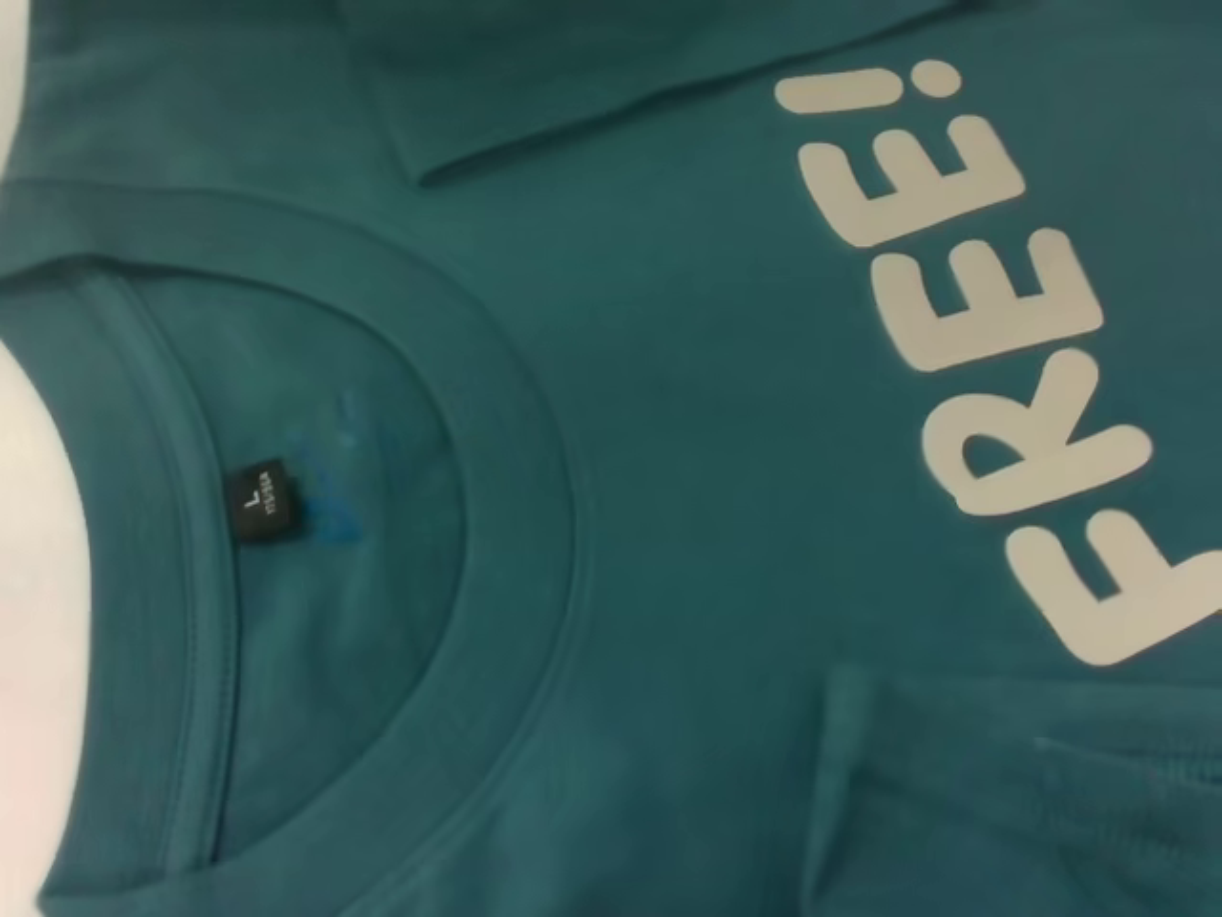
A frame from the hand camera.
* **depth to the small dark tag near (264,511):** 10 in
